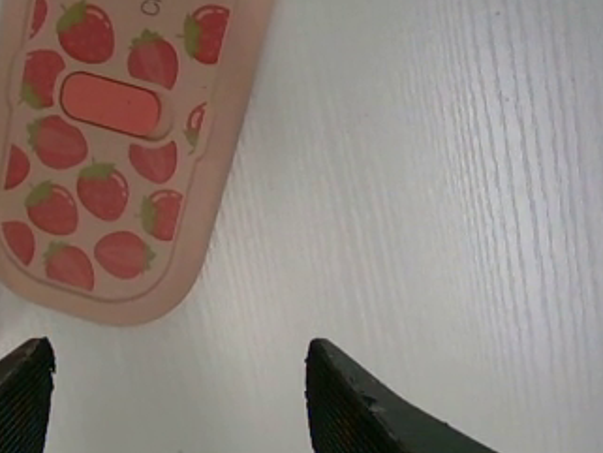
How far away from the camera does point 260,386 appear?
12.80 inches

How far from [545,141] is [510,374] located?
9.7 cm

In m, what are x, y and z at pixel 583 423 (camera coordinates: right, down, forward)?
(0.116, 0.083, 0.324)

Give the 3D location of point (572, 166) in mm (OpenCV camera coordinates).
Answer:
(100, -22, 294)

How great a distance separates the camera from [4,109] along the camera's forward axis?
28.8 centimetres

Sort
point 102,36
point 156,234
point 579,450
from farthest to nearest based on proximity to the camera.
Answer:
point 579,450, point 156,234, point 102,36

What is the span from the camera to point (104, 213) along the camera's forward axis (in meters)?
0.298

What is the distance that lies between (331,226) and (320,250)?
0.011 metres

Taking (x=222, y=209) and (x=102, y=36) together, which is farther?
(x=222, y=209)

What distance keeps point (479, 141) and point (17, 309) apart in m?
0.209

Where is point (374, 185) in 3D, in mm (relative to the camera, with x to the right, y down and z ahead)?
(28, -16, 299)

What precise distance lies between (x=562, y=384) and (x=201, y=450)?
0.519ft

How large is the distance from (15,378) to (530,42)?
232 mm

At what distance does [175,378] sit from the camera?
12.84 inches

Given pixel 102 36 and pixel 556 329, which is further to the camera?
pixel 556 329

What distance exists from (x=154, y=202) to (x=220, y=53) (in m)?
0.065

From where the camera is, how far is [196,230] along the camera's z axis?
0.981 ft

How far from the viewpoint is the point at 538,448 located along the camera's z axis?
0.328 m

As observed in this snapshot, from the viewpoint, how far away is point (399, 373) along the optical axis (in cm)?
32.1

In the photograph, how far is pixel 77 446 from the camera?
1.111ft

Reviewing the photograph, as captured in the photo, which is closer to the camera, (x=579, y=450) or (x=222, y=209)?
(x=222, y=209)

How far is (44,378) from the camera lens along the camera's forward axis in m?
0.134

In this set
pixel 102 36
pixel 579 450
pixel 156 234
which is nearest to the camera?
pixel 102 36
